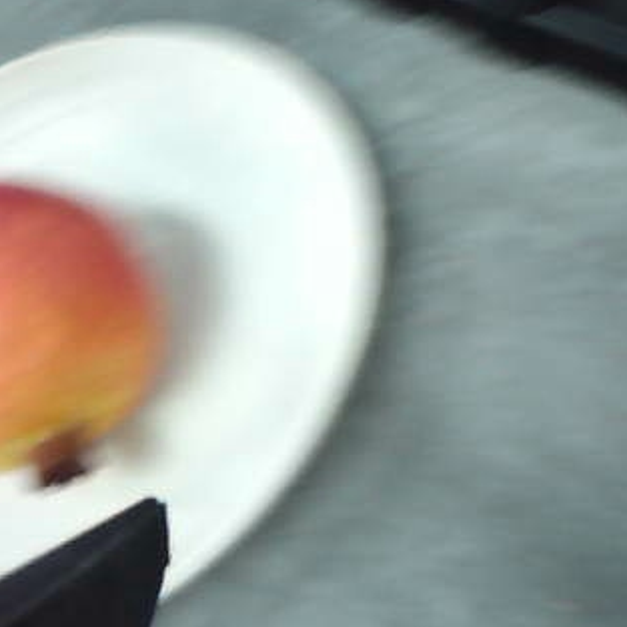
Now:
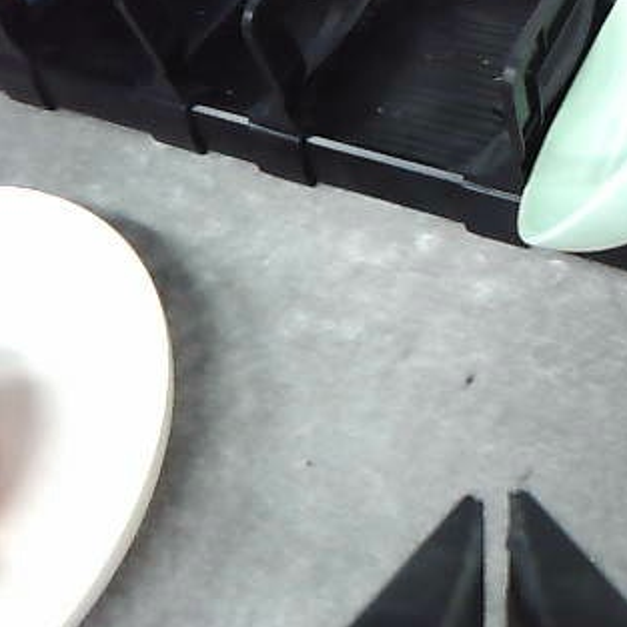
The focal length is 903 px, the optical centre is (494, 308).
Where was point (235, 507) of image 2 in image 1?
[422, 418]
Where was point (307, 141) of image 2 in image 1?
[527, 19]
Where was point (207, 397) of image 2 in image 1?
[395, 294]
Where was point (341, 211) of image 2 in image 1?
[557, 103]
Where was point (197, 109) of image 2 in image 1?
out of view
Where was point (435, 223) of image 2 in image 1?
out of view
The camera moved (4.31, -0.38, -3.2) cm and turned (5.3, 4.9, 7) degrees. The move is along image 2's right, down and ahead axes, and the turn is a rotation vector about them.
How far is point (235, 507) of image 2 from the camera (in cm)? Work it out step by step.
Same point in image 1: (422, 418)
Lens distortion: small
Corrected for the turn = (422, 418) rotated by (-5.3, -4.9, -7) degrees = (361, 518)
Parallax in x = 361 − 235 = 126 px
Pixels from centre = 361 − 494 = -133 px
Depth = (focal length × move right − pixels from centre × move ahead) / parallax = (903 × 4.31 − (-133) × (-3.2)) / 126 = (3891.93 − 425.6) / 126 = 3466.33 / 126 = 27.5 cm
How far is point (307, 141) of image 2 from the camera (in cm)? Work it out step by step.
Same point in image 1: (527, 19)
Lens distortion: small
Corrected for the turn = (527, 19) rotated by (-5.3, -4.9, -7) degrees = (420, 111)
Parallax in x = 420 − 307 = 113 px
Pixels from centre = 420 − 494 = -74 px
Depth = (focal length × move right − pixels from centre × move ahead) / parallax = (903 × 4.31 − (-74) × (-3.2)) / 113 = (3891.93 − 236.8) / 113 = 3655.13 / 113 = 32.3 cm
